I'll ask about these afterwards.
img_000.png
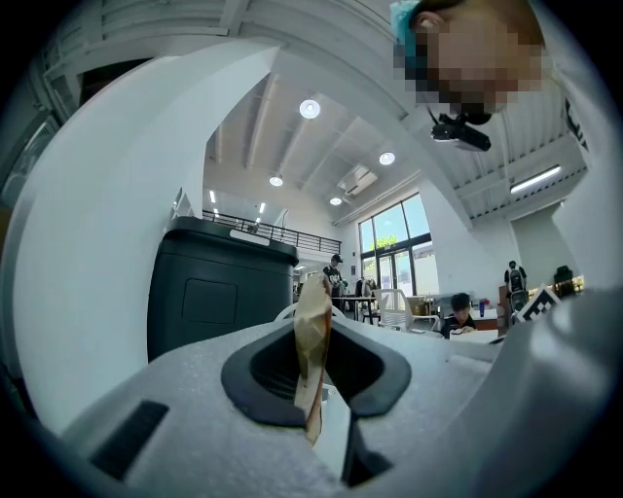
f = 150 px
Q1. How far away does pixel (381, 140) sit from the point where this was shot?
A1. About 406cm.

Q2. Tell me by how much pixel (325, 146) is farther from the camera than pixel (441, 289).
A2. About 110cm.

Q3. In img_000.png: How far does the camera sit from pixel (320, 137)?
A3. About 429cm.

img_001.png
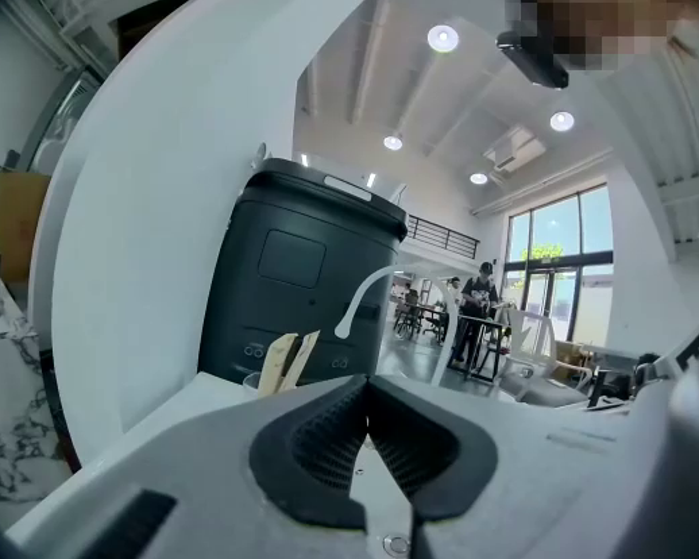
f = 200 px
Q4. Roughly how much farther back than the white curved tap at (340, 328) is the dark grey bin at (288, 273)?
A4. About 10cm.

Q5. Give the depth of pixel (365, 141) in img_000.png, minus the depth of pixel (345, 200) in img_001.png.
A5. 369cm.

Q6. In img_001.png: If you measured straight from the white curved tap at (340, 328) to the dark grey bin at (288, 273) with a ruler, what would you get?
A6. About 21cm.

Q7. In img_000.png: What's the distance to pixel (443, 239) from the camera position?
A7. About 365cm.

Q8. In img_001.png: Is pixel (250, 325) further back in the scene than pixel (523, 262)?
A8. No.

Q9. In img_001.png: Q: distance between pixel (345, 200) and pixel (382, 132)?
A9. About 639cm.

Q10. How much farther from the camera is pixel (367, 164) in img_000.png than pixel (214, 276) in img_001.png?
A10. 456cm.

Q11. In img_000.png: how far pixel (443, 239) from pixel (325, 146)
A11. About 495cm.

